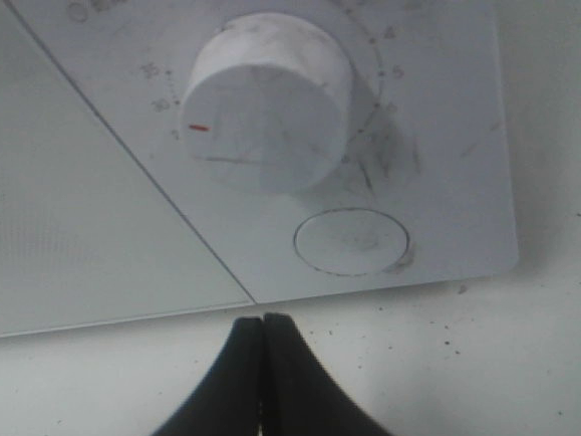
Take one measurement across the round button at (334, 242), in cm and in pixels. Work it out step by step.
Actual span ≈ 3.6 cm
Edge pixels: (294, 242), (409, 242)
Span in pixels = 409 - 294 = 115 px
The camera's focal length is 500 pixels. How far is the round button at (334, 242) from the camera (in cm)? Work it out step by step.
Depth = focal length · actual span / span in pixels = 500 · 3.6 / 115 = 15.7 cm
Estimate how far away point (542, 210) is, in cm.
19.2
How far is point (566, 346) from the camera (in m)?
0.158
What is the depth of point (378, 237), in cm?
15.4
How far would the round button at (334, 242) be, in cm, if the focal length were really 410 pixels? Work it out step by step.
Depth = focal length · actual span / span in pixels = 410 · 3.6 / 115 = 12.8 cm
